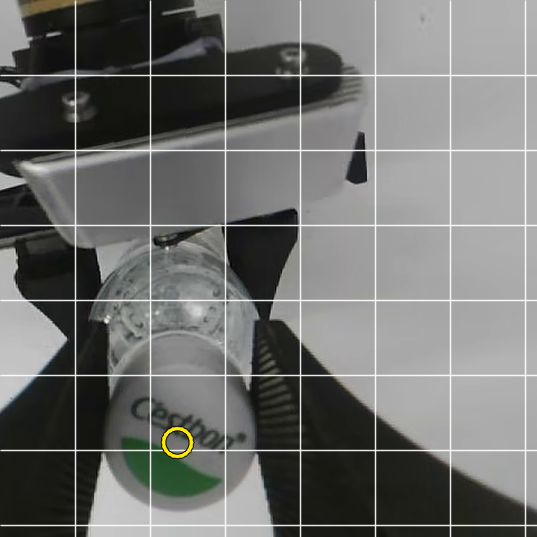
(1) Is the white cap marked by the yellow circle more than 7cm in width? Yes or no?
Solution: no
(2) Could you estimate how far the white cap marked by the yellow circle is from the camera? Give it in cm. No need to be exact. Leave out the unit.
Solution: 11
